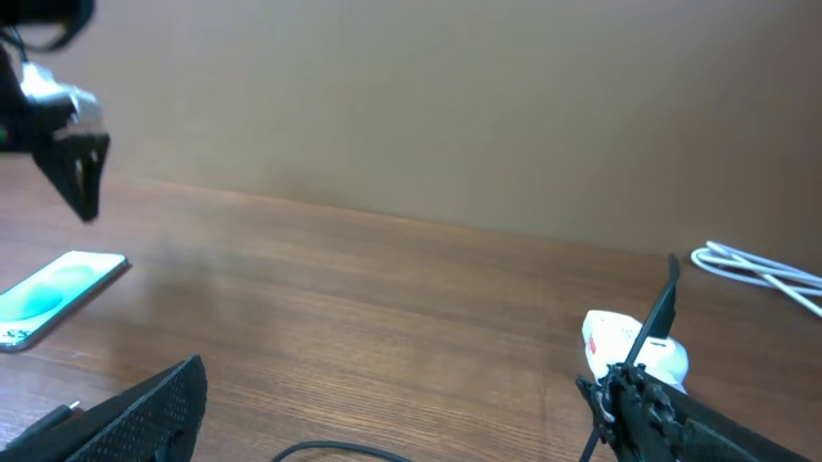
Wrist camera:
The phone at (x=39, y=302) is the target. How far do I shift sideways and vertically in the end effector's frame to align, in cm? Left by 34.4 cm, down by 14.9 cm
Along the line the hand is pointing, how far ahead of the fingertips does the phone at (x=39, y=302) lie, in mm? 246 mm
